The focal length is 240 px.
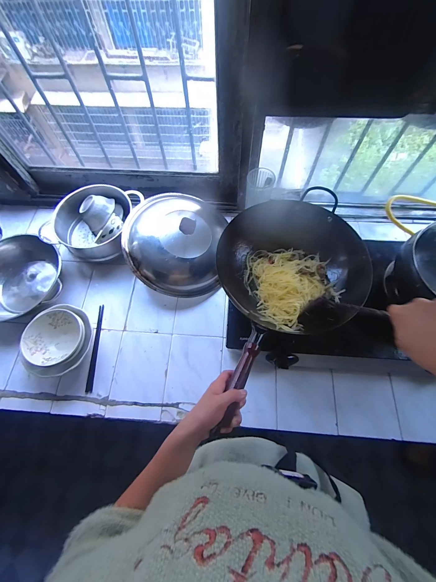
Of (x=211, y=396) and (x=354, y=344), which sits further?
(x=354, y=344)

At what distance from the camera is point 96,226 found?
2.685 feet

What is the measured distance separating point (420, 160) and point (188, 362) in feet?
3.142

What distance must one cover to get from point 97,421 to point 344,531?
1.260 m

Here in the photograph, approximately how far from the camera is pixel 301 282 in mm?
600

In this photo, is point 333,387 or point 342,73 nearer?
point 342,73

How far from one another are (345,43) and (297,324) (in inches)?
22.59

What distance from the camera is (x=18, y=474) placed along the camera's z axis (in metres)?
1.150

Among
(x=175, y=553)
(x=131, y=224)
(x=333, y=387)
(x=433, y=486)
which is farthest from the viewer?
(x=433, y=486)

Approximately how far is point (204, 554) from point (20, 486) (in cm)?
145.3

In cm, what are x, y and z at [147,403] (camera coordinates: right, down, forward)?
(-18.3, 29.4, 63.7)

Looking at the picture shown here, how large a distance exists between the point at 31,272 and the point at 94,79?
0.612 meters

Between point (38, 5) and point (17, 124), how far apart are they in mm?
388

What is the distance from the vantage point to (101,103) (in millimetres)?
732

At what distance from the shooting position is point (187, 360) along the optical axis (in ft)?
2.240

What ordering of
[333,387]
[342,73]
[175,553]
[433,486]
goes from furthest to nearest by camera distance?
1. [433,486]
2. [333,387]
3. [342,73]
4. [175,553]

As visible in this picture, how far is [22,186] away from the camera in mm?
850

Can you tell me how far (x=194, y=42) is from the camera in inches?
26.71

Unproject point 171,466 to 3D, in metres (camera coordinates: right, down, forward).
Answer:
(-0.069, 0.259, 0.361)

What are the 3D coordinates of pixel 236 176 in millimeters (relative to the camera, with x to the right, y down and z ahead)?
(61, -376, 806)

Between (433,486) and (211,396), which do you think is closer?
(211,396)

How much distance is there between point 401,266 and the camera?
23.68 inches

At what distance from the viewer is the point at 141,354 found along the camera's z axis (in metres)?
0.686
